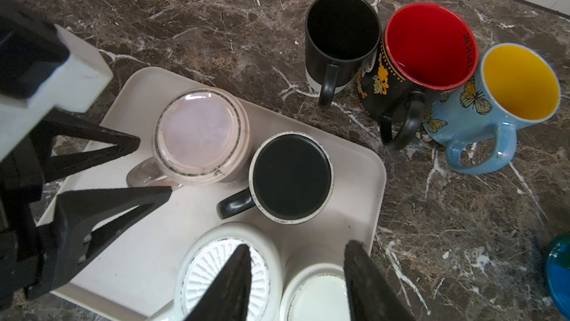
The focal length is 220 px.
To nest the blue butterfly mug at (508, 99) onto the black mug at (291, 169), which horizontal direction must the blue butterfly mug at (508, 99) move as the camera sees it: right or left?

left

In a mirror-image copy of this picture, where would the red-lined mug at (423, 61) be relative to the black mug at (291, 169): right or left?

left

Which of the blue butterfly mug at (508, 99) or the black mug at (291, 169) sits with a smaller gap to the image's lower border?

the black mug

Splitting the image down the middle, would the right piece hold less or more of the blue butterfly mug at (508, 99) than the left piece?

more

